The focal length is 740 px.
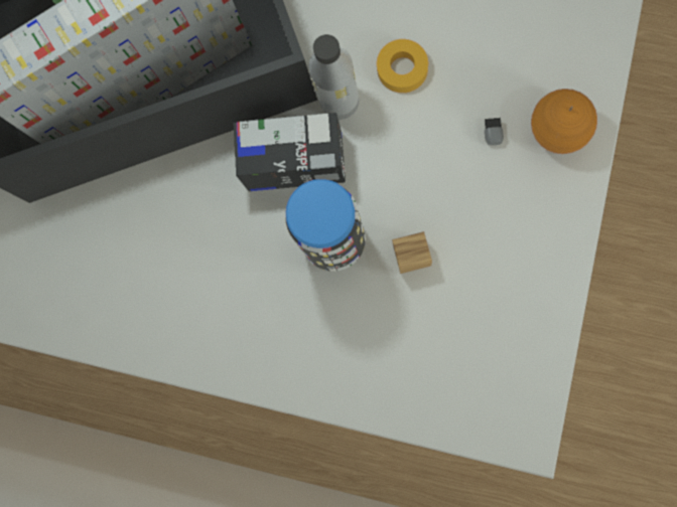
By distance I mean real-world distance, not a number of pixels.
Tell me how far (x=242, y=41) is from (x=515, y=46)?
0.358 metres

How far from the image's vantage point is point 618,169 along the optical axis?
60.85 inches

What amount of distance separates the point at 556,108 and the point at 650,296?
77.5 centimetres

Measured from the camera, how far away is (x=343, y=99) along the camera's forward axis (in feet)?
2.967

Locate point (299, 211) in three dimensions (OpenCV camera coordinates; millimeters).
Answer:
(-41, -45, 794)

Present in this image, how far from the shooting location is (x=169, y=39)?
2.891ft

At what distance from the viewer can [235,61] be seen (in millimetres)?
993

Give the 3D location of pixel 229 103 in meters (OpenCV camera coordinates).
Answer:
(-0.132, -0.182, 0.899)

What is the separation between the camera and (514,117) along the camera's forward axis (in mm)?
944

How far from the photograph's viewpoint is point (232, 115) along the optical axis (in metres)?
0.933

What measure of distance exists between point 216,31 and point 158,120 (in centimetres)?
13.7

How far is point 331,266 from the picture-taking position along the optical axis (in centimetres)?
88.7

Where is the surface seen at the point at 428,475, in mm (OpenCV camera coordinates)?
(180, 443, 1466)

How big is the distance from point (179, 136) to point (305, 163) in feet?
0.575

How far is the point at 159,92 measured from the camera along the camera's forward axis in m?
0.965

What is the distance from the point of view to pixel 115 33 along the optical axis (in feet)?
2.679

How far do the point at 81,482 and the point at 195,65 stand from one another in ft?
1.901

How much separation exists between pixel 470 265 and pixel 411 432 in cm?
21.6
